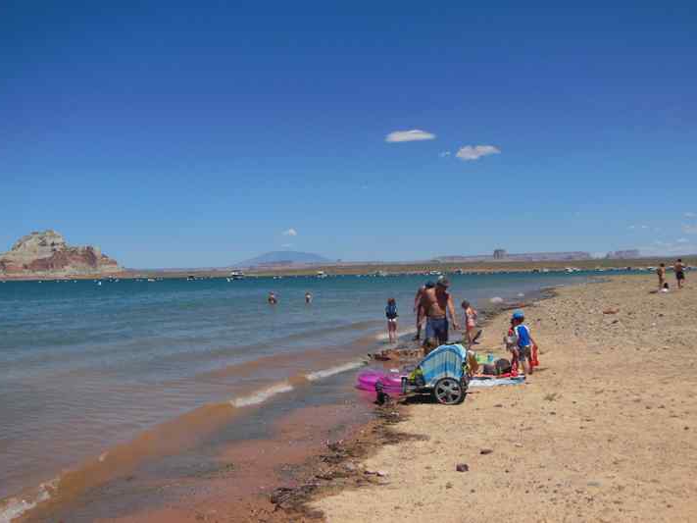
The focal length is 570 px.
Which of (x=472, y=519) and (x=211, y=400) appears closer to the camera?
(x=472, y=519)

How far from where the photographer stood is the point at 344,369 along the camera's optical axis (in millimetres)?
17406

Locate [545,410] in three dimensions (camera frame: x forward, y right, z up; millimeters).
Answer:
(9943, 3405, -2583)

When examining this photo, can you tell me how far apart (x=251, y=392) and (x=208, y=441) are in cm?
444

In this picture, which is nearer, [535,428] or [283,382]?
[535,428]

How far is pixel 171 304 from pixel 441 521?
185 ft

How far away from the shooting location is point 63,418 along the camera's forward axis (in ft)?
39.2

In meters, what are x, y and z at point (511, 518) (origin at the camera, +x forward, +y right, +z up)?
(5.74, 1.63, -2.57)

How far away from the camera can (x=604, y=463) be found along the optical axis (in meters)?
7.07

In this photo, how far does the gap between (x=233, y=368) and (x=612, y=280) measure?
6435 centimetres

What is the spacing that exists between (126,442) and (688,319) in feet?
61.4

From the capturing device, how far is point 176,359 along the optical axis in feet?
67.0

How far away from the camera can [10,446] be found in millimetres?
9964

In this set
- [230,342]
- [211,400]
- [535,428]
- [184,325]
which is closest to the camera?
[535,428]

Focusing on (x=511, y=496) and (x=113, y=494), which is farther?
(x=113, y=494)

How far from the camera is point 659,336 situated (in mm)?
17252

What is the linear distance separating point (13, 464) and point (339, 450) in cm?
523

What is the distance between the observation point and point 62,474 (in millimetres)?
8477

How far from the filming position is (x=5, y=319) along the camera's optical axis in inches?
1703

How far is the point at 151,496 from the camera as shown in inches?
294

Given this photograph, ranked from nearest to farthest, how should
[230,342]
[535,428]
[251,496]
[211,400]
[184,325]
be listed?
[251,496] < [535,428] < [211,400] < [230,342] < [184,325]

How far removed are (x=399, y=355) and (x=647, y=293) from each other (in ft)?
79.0

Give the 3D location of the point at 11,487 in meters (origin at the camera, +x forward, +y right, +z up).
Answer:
(8.02, -4.81, -3.22)
